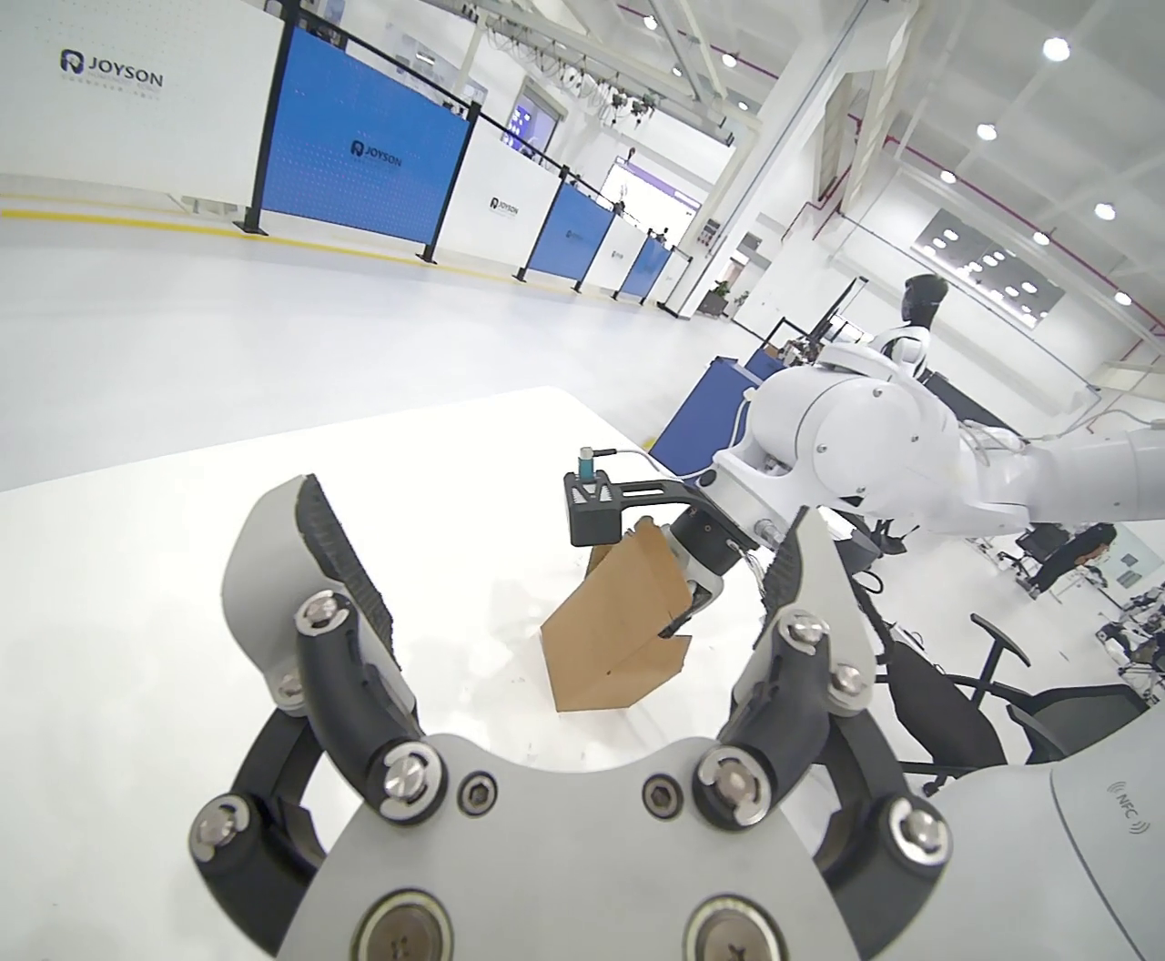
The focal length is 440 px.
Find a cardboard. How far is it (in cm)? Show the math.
Position in the image: (604, 652)
Opposite edges: (584, 579), (652, 689)
Apparent size = sqrt((652 - 584)^2 + (689 - 579)^2) = 129 px
True size: about 10.7 cm
Depth = focal length * true size / apparent size = 440 * 10.7 / 129 = 36.5 cm
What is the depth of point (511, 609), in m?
0.426
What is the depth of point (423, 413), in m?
0.610
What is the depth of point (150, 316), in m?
1.480
